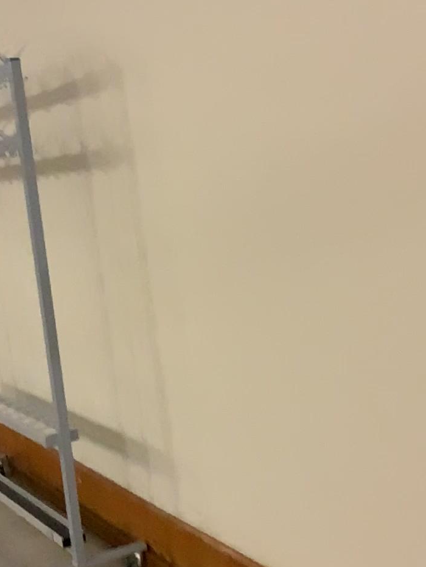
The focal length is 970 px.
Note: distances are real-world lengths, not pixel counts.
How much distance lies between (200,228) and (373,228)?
745mm

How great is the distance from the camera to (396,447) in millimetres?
2145

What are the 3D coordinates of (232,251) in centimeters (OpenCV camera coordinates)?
(5, -8, 260)

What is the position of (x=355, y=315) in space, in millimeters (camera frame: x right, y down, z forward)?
(318, 72, 2187)

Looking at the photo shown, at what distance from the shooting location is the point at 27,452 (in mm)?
4349

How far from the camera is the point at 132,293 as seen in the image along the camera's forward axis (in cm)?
320

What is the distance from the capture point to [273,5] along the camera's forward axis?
2.25m

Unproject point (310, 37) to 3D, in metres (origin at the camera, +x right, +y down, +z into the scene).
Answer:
(0.21, -0.54, 2.15)

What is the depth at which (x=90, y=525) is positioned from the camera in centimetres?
354

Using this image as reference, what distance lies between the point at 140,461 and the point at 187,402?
0.48m

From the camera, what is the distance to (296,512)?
2.54 metres

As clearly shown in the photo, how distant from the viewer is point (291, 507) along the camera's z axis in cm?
255

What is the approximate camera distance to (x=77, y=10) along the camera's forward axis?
316cm

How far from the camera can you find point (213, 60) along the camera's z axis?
2.51 m
